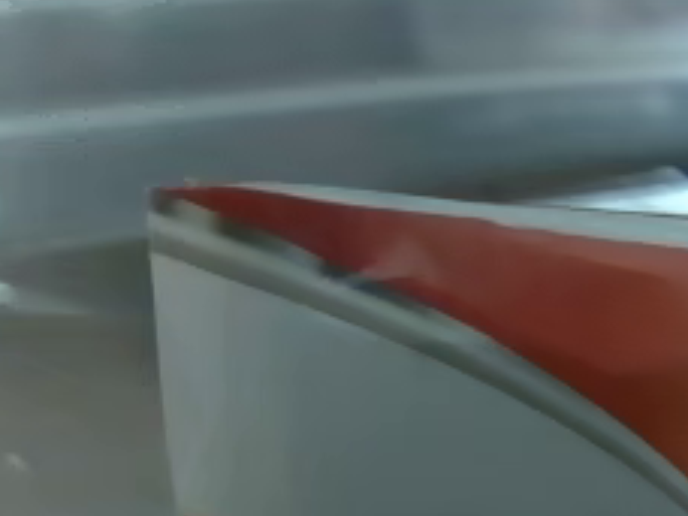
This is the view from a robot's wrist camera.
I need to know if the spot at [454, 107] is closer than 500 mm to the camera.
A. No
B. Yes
B. Yes

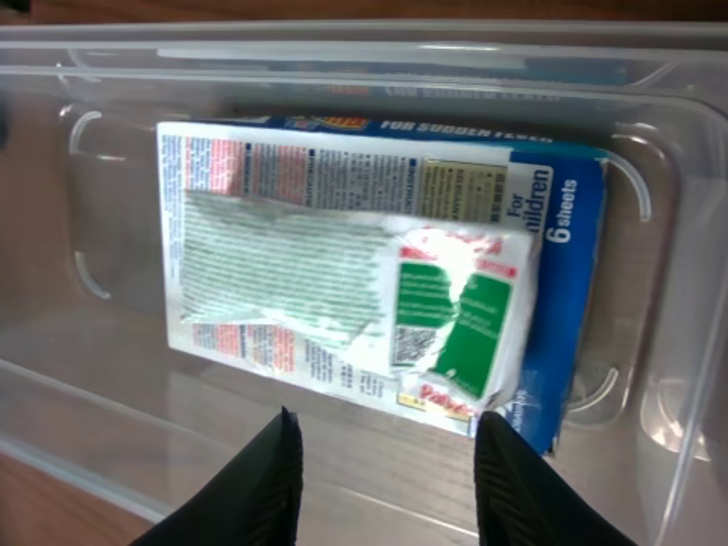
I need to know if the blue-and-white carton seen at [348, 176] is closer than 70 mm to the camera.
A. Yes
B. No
B. No

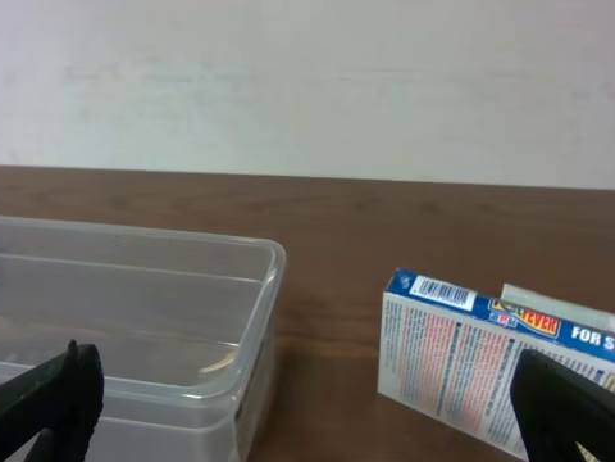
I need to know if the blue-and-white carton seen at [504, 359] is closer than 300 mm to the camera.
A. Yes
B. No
A. Yes

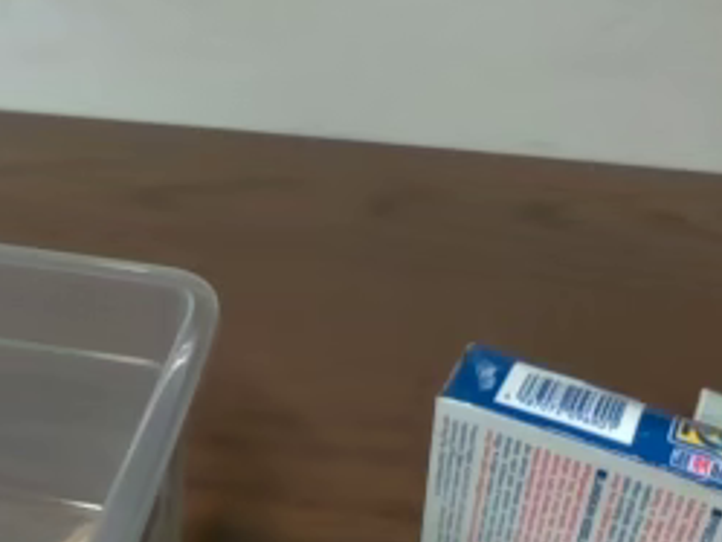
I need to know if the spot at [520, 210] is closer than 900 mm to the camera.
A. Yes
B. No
A. Yes

